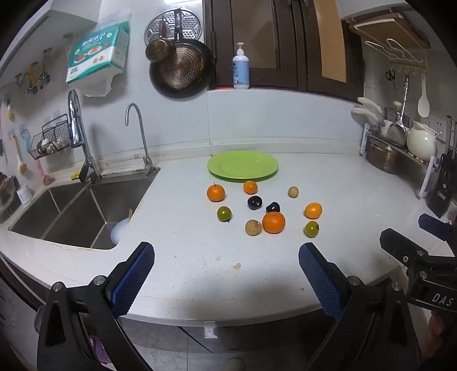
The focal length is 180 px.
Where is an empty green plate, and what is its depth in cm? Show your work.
Position in the image: (243, 165)
Opposite edges: (207, 165), (278, 165)
Apparent size = 278 - 207 = 71 px
True size: about 21.6 cm
Depth = focal length * true size / apparent size = 180 * 21.6 / 71 = 54.8 cm
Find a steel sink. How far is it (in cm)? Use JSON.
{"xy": [77, 211], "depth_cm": 47.6}
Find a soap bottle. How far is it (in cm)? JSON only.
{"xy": [240, 68], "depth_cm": 49.6}
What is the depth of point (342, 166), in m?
0.548
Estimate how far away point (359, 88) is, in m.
0.557
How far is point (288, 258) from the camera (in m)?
0.253
